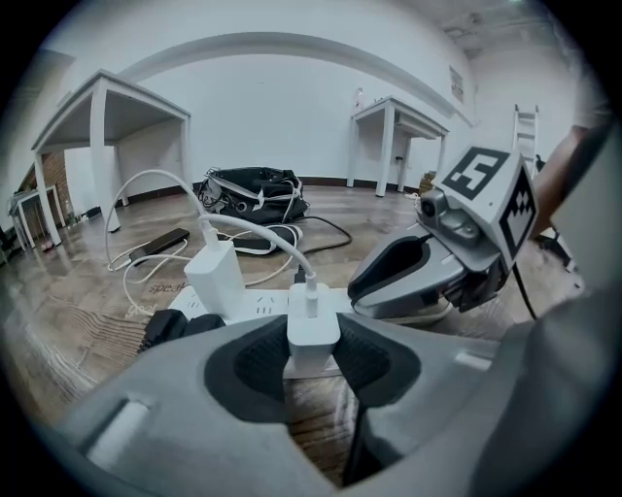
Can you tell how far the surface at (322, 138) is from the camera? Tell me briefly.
The surface at (322, 138) sits about 124.8cm away.
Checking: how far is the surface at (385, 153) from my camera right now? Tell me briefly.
About 91.3cm.
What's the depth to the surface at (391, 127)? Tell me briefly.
Roughly 81.9cm from the viewpoint.
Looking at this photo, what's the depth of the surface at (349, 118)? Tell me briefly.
I'd estimate 119.1cm.
